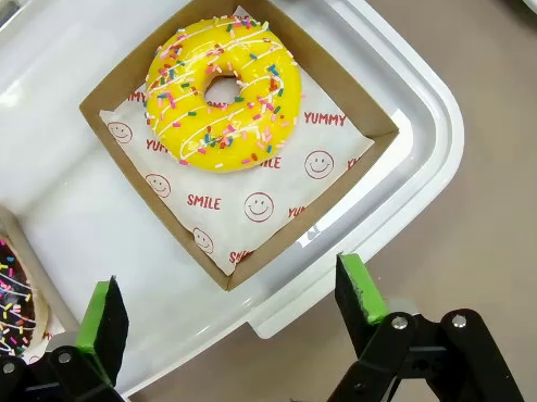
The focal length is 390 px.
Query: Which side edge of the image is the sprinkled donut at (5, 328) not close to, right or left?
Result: right
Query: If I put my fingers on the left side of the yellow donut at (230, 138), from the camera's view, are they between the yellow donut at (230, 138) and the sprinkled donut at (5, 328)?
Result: yes
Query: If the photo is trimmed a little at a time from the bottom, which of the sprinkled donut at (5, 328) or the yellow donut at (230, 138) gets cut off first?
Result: the sprinkled donut
